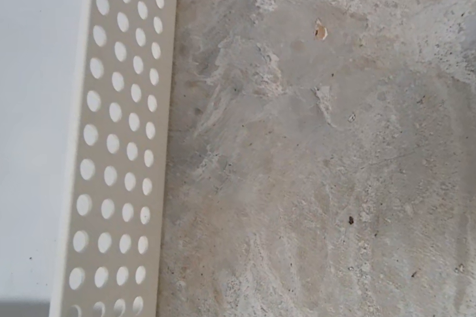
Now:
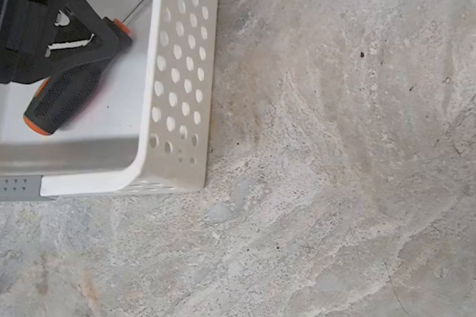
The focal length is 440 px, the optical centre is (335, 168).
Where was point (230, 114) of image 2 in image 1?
[183, 283]
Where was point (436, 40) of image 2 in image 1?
[446, 210]
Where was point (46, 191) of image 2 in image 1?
out of view
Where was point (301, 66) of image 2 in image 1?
[272, 227]
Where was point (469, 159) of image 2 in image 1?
out of view
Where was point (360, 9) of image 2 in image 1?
[349, 156]
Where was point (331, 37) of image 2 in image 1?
[312, 192]
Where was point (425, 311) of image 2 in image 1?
out of view
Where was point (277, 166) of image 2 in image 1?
out of view
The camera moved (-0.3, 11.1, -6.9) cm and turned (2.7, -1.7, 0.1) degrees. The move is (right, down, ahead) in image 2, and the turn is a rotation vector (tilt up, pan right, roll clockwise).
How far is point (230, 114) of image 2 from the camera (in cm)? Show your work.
Same point in image 1: (183, 283)
Lens distortion: small, but non-square pixels can throw off triangulation
Depth by eye ≈ 32.2 cm
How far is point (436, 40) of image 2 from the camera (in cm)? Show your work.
Same point in image 1: (446, 210)
Lens distortion: small, but non-square pixels can throw off triangulation
Depth by eye ≈ 29.5 cm
